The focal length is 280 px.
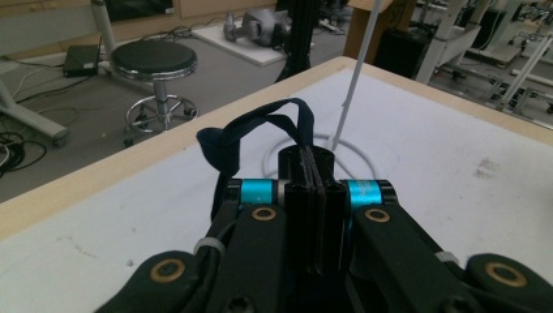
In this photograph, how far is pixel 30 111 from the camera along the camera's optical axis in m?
1.323

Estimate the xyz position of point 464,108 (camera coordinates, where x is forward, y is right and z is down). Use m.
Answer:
(0.533, 0.357, -0.091)

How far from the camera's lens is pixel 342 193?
0.269 feet

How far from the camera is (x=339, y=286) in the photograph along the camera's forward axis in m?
0.081

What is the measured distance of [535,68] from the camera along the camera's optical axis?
274.1 centimetres

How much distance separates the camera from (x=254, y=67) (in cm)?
209.4

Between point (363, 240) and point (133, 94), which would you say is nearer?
point (363, 240)

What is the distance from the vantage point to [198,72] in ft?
6.370

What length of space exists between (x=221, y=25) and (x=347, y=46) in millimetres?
1261

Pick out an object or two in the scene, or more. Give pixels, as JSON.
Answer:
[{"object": "dark blue strap", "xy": [223, 150]}]

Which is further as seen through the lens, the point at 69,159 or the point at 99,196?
the point at 69,159

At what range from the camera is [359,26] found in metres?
2.048

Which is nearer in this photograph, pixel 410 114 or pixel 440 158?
pixel 440 158

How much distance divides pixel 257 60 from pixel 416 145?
1.889 m

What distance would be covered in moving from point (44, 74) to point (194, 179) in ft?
6.636

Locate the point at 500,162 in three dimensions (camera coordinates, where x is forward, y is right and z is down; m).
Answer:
(0.386, 0.307, 0.008)

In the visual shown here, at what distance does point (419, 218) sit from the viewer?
29.6cm

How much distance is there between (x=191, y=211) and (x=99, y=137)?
1.302 m
